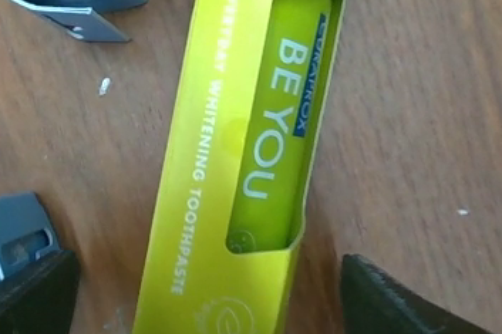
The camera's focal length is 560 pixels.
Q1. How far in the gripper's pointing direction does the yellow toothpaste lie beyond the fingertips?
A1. ~1.3 cm

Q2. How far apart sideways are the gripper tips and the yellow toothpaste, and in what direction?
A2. Right: 1.0 cm

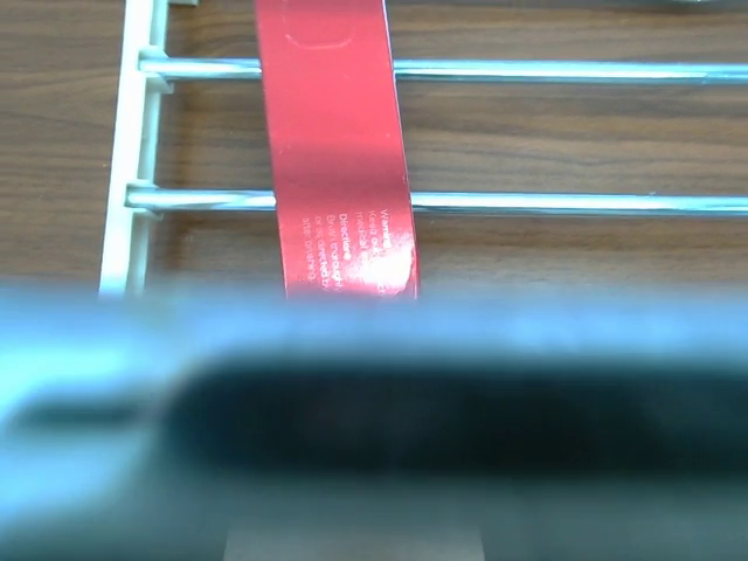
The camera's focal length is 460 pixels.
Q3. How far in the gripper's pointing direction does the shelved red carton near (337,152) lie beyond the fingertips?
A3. ~3.7 cm

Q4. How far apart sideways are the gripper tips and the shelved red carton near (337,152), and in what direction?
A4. Left: 0.5 cm

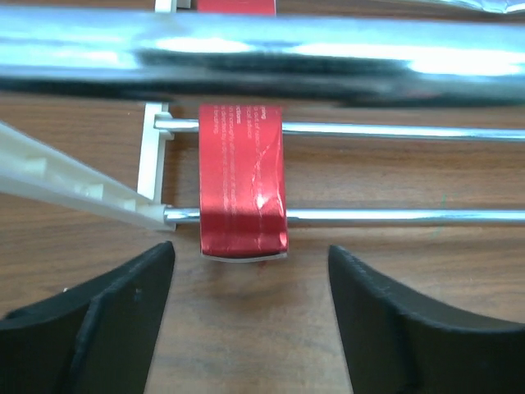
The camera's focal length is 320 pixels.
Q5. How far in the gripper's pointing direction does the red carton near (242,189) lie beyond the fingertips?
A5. ~1.9 cm

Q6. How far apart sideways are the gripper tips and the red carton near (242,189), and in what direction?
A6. Left: 0.3 cm

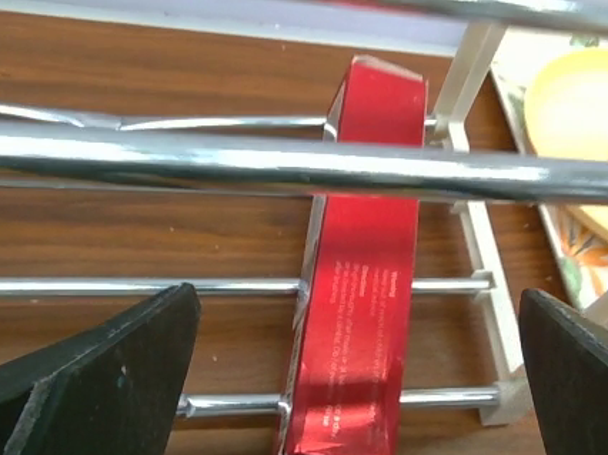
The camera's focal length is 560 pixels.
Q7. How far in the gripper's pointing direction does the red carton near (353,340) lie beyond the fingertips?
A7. ~2.1 cm

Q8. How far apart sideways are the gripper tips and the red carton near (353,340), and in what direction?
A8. Left: 0.4 cm

